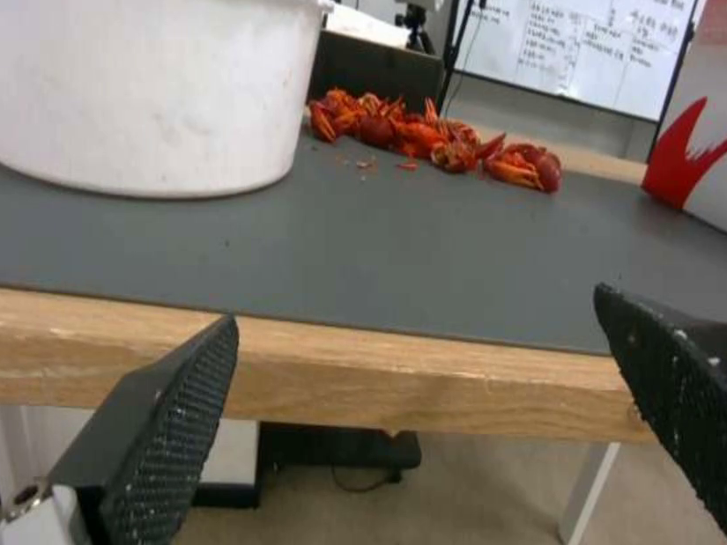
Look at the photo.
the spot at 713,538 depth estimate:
120.9 cm
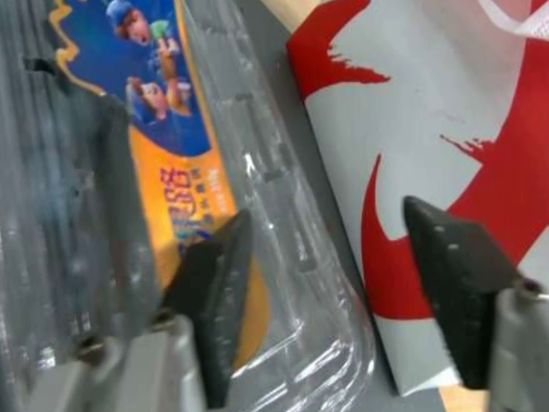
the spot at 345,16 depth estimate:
33.7 cm
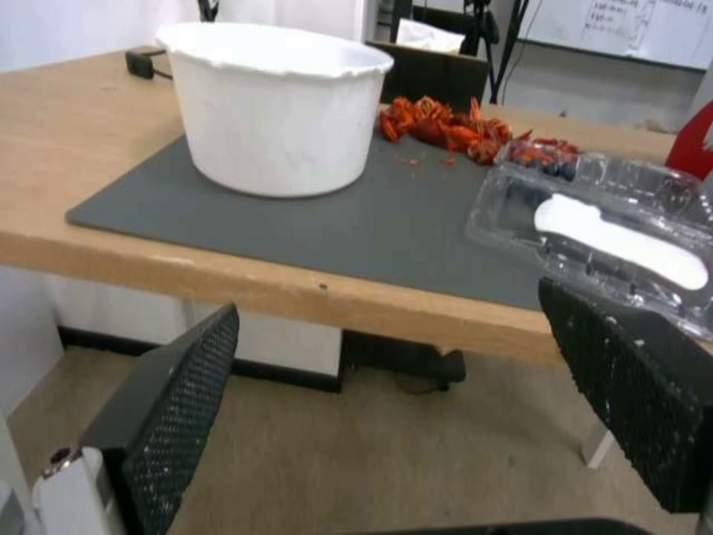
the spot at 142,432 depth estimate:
7.1 cm
